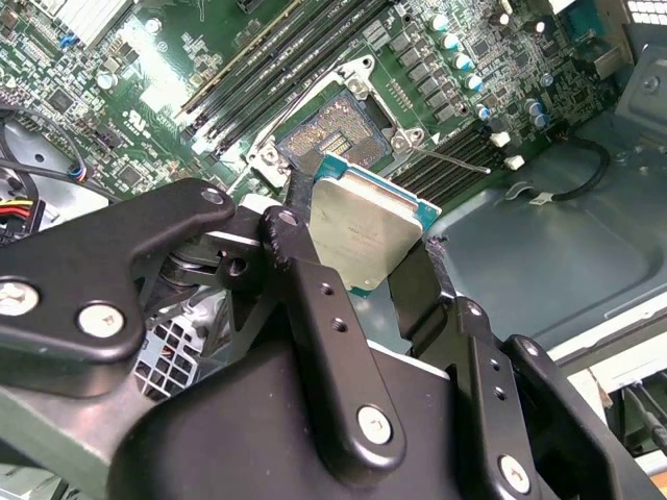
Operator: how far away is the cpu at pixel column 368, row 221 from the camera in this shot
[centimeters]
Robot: 14.2
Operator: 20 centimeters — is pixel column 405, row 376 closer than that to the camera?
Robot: yes
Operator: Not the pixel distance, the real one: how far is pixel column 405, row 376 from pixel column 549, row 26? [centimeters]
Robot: 24.6
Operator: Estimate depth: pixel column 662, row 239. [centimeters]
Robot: 18.2
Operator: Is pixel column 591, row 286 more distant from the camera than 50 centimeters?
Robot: no
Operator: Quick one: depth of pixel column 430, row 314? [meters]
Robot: 0.125
